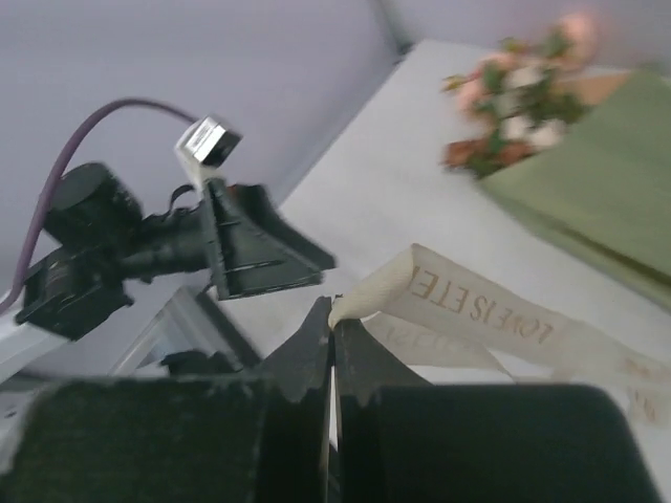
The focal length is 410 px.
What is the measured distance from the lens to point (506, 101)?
60.4 centimetres

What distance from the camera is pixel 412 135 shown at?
29.13 inches

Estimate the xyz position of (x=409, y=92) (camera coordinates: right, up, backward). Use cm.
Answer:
(14.2, 32.1, -79.4)

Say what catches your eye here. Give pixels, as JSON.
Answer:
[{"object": "ribbon", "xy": [471, 305]}]

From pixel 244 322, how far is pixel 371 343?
66.6cm

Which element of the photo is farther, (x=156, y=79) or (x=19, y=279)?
(x=156, y=79)

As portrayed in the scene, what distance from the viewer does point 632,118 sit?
51.3 cm

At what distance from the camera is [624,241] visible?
0.446 metres

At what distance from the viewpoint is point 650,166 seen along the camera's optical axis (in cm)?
47.7

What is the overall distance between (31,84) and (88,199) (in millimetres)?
397

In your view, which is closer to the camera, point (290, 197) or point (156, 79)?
point (156, 79)

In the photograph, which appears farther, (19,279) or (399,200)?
(399,200)

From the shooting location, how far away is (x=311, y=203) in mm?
786

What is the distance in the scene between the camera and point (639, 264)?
18.08 inches

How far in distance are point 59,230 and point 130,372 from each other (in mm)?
594

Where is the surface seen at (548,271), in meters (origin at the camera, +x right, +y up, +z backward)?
(0.273, -0.019, -0.523)

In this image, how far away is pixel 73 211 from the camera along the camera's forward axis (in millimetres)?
315

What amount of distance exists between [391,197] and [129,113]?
45.4cm
